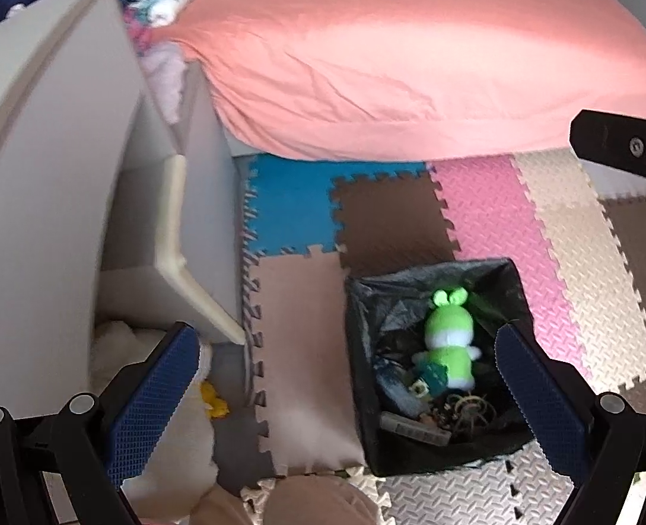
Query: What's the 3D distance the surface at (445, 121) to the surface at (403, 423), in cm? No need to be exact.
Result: 72 centimeters
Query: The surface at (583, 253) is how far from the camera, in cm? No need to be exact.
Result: 87 centimeters
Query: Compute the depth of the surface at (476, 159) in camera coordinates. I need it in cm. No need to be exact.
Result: 102 centimeters
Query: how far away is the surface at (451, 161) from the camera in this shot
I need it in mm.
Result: 1023 millimeters
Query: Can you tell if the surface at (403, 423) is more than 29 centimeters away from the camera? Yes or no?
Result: Yes
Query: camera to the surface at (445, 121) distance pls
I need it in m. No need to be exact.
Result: 0.85 meters
